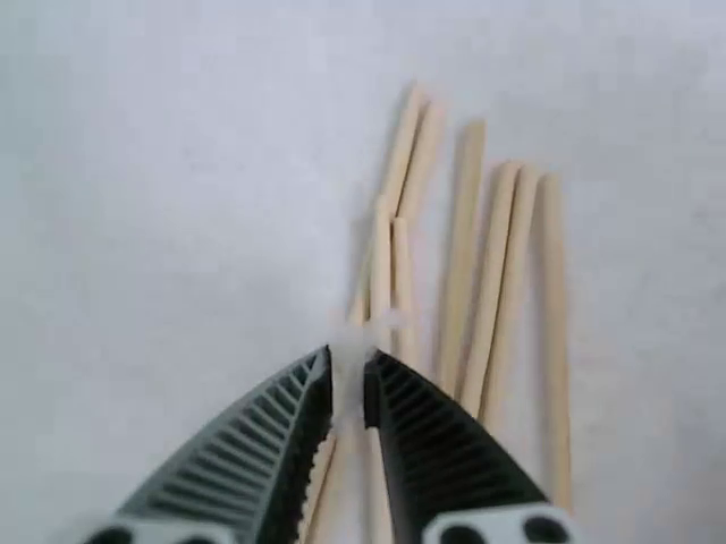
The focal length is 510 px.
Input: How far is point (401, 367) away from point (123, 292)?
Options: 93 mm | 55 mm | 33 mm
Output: 93 mm
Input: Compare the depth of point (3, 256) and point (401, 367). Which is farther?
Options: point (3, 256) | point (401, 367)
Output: point (3, 256)
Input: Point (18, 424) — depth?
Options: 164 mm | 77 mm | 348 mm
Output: 164 mm
